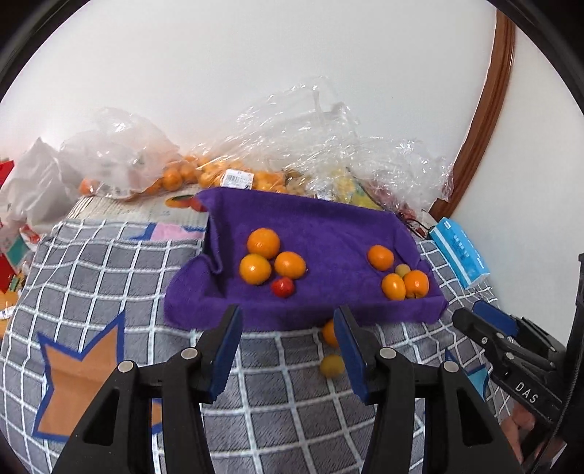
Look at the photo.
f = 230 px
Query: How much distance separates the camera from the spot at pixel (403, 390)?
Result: Approximately 2.2 inches.
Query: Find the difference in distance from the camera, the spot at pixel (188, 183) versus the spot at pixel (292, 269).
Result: Approximately 5.0 inches.
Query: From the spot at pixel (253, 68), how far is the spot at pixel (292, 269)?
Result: Approximately 14.8 inches.
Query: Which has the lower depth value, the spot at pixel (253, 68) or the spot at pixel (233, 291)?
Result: The spot at pixel (233, 291).
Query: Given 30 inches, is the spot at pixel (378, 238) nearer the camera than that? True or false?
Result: True.
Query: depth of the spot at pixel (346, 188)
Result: Approximately 16.1 inches.
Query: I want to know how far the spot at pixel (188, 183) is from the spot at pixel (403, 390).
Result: Approximately 17.2 inches.
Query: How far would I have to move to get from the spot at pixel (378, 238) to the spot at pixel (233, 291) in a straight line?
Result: Approximately 11.1 inches.
